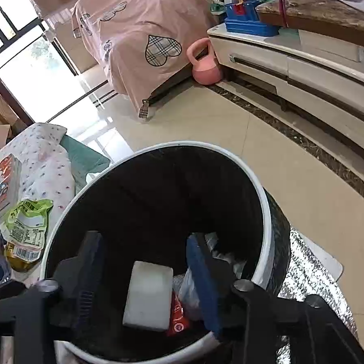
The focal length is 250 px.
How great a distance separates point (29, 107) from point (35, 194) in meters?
3.188

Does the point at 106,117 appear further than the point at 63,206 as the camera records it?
Yes

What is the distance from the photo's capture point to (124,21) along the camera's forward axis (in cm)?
124.6

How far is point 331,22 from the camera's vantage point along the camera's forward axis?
477 mm

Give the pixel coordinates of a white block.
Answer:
(149,295)

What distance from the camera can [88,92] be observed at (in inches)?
90.76

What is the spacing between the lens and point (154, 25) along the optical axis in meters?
1.137

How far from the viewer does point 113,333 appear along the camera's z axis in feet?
0.630

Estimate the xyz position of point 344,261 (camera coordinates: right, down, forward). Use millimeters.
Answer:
(430, 205, 529)

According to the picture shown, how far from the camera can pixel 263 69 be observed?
92.3cm

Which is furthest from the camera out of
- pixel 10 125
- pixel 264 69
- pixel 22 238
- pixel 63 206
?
pixel 10 125

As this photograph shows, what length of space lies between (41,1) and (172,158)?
141.22 inches

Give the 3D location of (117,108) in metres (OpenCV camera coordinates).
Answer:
(-0.452, -0.527, 1.694)

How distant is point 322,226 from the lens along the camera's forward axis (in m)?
0.620

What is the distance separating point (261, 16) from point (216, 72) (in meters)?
0.606

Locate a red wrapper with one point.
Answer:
(177, 317)

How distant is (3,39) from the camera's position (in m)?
2.468

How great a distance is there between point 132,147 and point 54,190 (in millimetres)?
949

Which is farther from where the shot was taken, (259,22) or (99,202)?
(259,22)
